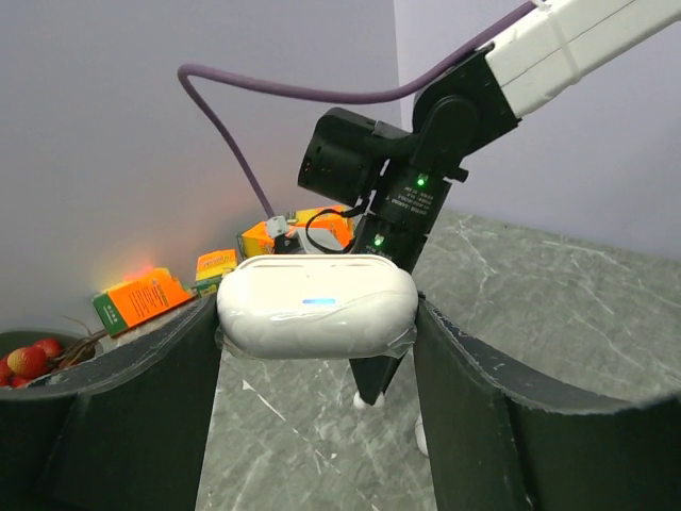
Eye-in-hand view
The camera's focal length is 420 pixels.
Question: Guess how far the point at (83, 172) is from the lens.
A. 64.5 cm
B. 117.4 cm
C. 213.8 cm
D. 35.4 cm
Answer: A.

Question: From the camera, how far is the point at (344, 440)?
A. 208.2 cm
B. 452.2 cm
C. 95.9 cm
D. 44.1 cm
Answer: D.

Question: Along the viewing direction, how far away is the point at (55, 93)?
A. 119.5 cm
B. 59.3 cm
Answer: B.

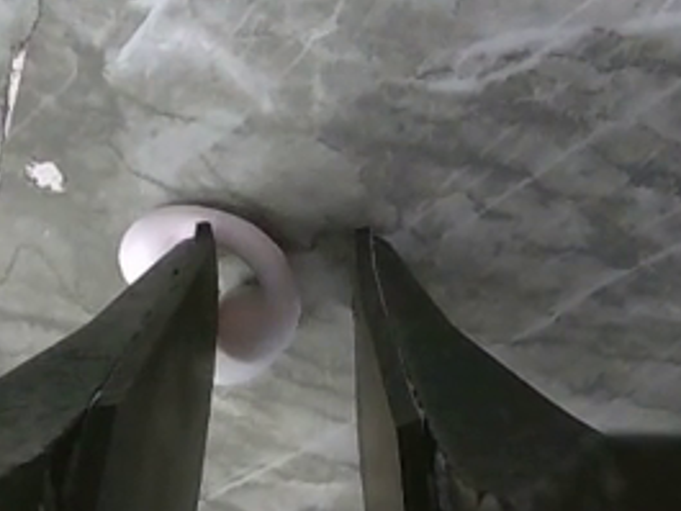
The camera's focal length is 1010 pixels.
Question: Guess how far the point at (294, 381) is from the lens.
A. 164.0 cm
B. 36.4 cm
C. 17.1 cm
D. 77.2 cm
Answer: C.

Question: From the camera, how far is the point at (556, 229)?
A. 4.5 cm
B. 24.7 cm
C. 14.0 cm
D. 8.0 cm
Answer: C.

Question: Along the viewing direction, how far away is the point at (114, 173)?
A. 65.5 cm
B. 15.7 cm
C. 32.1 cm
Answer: B.

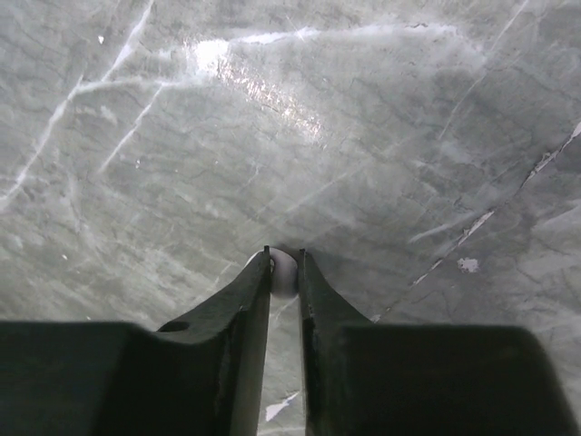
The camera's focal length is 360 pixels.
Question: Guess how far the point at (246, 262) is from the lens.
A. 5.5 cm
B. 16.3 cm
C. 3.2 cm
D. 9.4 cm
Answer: B.

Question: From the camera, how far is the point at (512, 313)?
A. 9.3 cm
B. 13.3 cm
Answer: B.

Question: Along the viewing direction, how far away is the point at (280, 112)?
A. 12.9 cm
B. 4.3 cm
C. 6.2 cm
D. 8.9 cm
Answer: A.

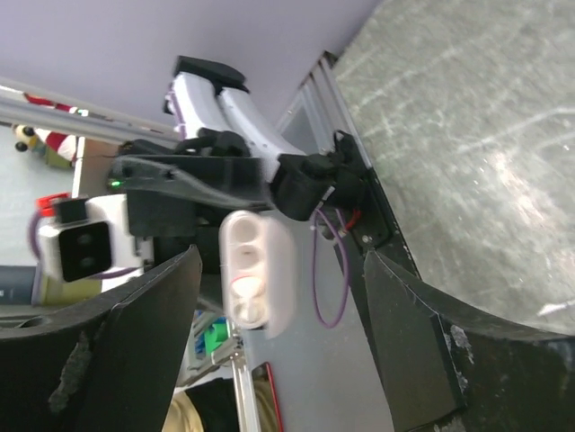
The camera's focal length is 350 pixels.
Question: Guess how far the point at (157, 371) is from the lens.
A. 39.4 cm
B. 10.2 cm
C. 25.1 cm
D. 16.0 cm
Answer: B.

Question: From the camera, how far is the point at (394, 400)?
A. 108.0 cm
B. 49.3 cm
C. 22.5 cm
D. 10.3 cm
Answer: D.

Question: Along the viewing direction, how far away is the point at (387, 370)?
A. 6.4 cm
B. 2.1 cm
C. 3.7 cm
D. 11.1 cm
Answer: D.

